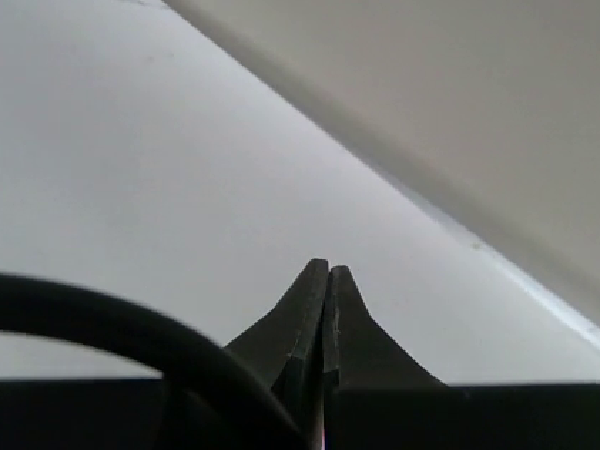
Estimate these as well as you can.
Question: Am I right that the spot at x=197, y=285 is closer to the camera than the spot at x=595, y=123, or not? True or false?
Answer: false

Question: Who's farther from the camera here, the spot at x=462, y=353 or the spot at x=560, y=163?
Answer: the spot at x=462, y=353

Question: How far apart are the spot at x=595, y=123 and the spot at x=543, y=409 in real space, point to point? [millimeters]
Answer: about 384mm

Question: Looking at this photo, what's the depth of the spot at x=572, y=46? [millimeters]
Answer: about 332mm

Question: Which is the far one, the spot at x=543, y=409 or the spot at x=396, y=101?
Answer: the spot at x=396, y=101

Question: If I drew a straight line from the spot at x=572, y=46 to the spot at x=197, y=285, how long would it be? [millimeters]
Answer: about 347mm

